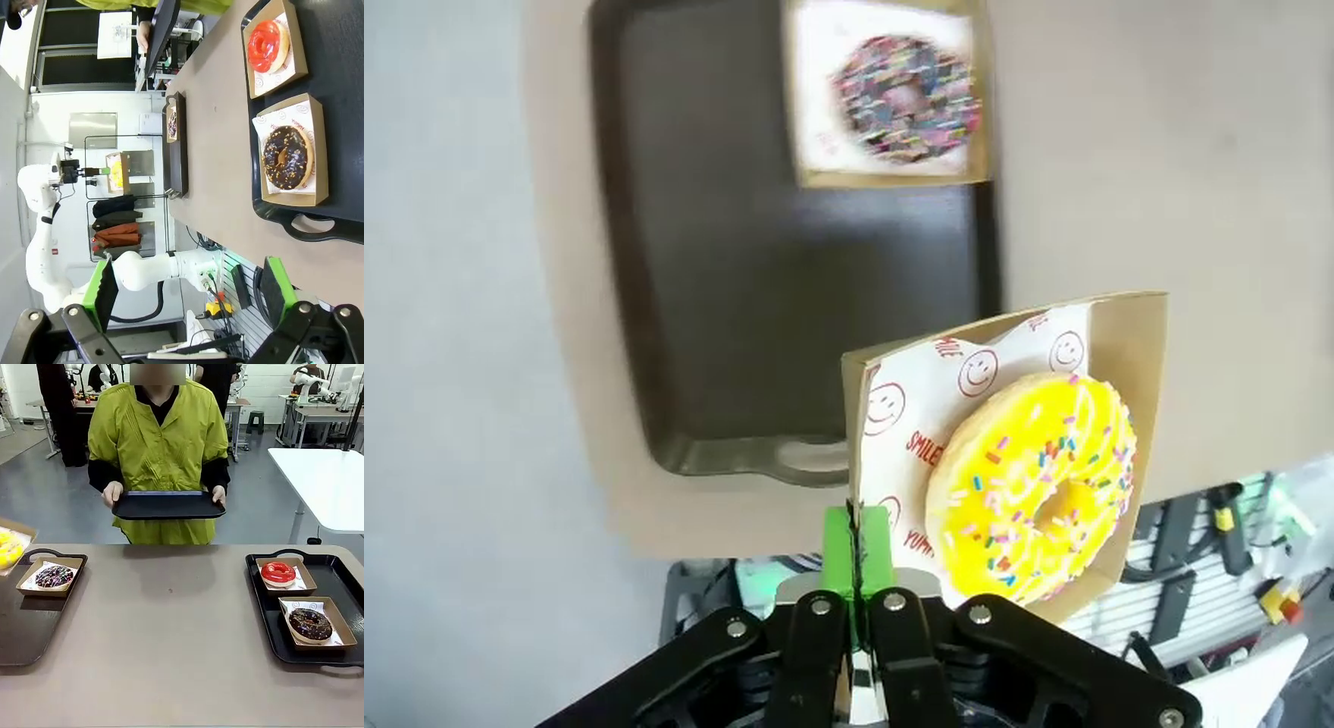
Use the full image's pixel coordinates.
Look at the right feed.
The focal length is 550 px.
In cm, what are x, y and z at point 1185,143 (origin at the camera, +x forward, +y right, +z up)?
(38.3, 29.3, 19.8)

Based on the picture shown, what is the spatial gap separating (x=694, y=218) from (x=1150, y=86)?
15.31 inches

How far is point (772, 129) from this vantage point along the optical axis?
1.206ft

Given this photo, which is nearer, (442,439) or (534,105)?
(534,105)

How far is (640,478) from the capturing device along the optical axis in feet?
1.483

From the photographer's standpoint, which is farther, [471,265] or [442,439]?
[442,439]

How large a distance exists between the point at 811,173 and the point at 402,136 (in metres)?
1.479

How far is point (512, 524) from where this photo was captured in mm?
1439

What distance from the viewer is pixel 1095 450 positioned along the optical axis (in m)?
0.184

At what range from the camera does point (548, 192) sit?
0.373m

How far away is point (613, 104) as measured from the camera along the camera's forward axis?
1.128 feet

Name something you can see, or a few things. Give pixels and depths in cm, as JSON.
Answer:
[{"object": "yellow sprinkled donut", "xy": [1039, 483], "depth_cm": 17.9}, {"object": "paper-lined cardboard box", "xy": [1118, 338], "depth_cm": 19.6}]

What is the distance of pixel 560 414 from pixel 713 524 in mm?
1083

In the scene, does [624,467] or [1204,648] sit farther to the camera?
[1204,648]

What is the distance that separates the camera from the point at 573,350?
41.4 cm

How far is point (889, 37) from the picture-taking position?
1.060 ft

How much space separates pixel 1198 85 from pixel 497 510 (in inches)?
73.65

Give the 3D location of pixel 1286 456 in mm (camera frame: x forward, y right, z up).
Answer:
(494, 516, -101)
